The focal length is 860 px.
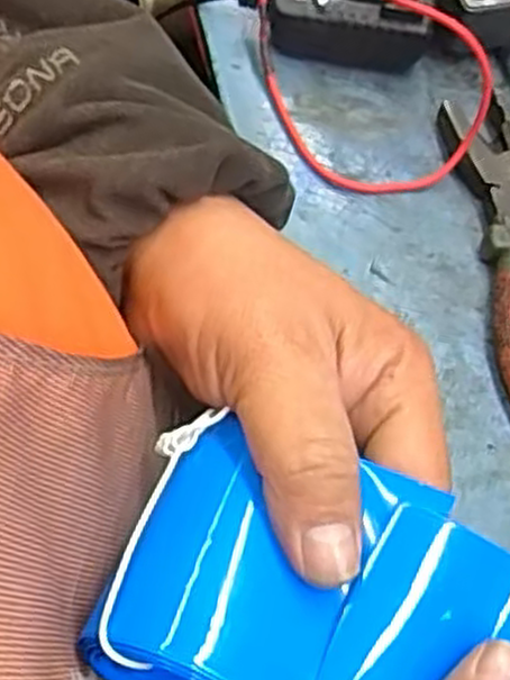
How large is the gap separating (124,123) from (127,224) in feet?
0.10

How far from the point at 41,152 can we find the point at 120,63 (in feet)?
0.13

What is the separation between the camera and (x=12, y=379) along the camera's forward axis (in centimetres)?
19.4

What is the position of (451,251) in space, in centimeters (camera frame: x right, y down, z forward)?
(8.5, -3.8, 36.9)

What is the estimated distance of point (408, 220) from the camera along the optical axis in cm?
37.5

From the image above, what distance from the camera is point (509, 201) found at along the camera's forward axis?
36.5cm

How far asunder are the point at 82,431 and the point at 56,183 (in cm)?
8.0

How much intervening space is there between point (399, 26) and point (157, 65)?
0.15 metres

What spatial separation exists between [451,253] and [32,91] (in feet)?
0.61

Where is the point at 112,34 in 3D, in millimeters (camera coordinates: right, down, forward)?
(-45, -98, 286)

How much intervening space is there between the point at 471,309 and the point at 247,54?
16.3cm

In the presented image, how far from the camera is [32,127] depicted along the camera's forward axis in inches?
10.58

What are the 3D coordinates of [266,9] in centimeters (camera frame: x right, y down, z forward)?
(0.6, -14.8, 39.6)

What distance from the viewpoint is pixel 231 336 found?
0.763 ft

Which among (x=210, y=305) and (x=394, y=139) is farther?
(x=394, y=139)

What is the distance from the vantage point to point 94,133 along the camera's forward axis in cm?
26.5

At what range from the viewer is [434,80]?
41.0cm

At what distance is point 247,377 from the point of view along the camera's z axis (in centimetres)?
22.9

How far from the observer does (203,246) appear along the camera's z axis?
0.26m
